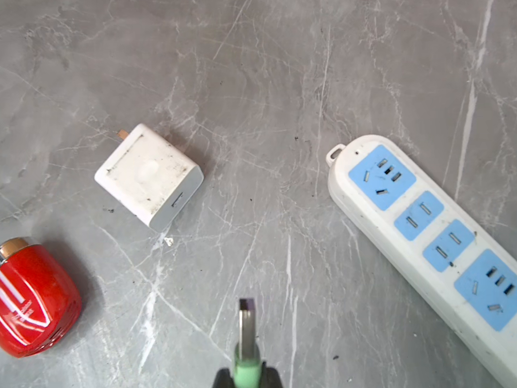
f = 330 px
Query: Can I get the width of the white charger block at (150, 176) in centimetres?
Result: 6.1 centimeters
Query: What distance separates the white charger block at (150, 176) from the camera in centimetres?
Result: 23.1 centimeters
